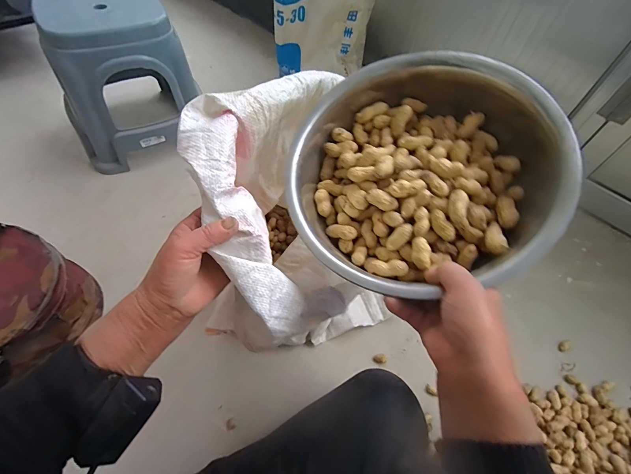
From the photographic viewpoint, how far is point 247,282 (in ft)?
0.922

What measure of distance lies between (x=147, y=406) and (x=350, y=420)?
282 millimetres

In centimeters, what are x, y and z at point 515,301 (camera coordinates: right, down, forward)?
(46.5, 14.9, 72.5)

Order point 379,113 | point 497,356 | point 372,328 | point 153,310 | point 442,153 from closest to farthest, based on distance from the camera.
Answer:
point 497,356 < point 153,310 < point 442,153 < point 379,113 < point 372,328

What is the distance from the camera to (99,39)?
2.128 ft

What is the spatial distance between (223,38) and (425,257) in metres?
1.491

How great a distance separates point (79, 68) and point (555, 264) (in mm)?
1208

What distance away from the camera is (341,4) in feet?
2.779

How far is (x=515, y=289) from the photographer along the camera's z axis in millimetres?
747

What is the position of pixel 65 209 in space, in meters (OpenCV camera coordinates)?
(-0.598, -0.066, 0.745)

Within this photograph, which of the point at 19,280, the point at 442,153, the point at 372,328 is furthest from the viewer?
the point at 372,328

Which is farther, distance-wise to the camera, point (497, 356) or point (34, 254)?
point (34, 254)

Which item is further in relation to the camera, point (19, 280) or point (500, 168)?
point (19, 280)

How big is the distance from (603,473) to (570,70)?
903 mm

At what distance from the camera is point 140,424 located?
24.8cm

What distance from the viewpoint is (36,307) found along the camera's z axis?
468mm

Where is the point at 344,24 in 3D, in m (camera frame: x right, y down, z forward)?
(0.084, -0.607, 0.892)

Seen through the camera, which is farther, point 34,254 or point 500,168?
point 34,254

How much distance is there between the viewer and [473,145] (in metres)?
0.348

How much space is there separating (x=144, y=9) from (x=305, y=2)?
400 millimetres

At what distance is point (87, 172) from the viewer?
80.6 cm

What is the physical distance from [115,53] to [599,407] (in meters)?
1.204

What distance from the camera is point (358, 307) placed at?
0.659 metres
